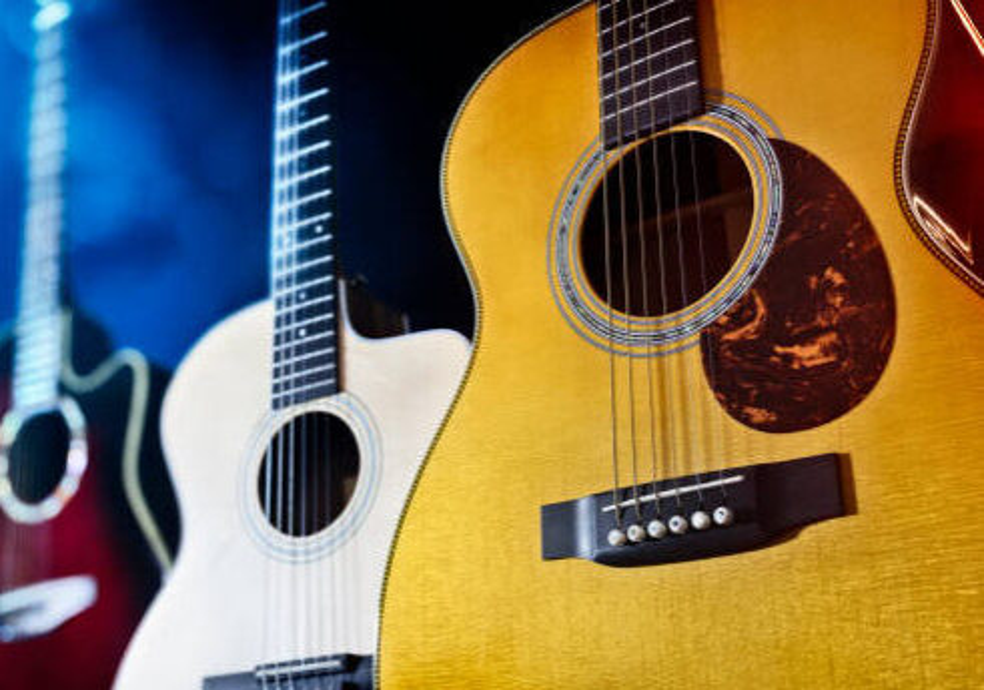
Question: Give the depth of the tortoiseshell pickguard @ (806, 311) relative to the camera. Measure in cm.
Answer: approx. 88.6 centimeters

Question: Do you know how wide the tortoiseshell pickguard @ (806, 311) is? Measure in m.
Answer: approx. 0.079 meters

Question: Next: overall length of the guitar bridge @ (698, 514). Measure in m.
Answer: approx. 0.151 meters

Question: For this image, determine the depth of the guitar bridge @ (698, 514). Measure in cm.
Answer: approx. 85.7 centimeters

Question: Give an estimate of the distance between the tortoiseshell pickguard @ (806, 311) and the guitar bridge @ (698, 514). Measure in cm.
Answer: approx. 12.0 centimeters

